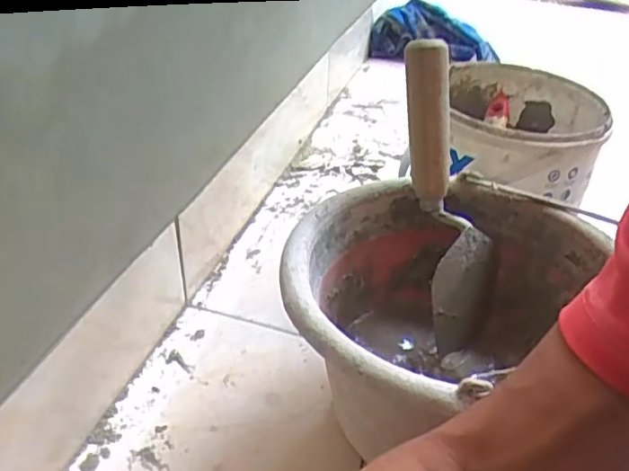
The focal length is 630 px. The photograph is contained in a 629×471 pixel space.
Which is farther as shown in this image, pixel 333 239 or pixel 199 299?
pixel 199 299

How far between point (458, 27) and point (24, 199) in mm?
935

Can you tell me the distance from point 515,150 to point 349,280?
0.586ft

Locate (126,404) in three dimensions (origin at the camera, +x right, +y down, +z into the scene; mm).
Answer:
(-151, 135, 509)

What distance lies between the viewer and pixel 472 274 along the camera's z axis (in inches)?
19.92

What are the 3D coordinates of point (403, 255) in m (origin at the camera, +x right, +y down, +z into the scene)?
(0.076, 0.017, 0.542)

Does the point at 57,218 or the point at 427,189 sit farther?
the point at 427,189

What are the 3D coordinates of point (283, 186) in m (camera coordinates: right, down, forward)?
(-0.038, -0.060, 0.782)

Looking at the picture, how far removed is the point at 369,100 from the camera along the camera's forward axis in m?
1.03

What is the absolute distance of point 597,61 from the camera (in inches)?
51.45

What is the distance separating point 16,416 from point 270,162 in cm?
46.2

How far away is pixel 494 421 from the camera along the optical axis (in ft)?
0.90

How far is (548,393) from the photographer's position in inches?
10.20

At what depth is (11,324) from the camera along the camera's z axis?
14.79 inches

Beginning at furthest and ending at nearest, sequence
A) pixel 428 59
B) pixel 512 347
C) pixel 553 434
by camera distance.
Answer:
pixel 512 347, pixel 428 59, pixel 553 434

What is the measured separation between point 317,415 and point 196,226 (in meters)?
0.21

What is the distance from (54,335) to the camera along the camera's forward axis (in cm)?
41.9

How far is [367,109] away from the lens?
100.2cm

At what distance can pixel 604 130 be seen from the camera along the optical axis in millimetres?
555

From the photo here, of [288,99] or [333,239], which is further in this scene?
[288,99]

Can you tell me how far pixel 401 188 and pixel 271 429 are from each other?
0.717 feet

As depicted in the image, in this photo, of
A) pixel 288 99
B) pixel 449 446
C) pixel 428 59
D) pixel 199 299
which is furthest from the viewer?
pixel 288 99

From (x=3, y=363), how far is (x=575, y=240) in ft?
1.34
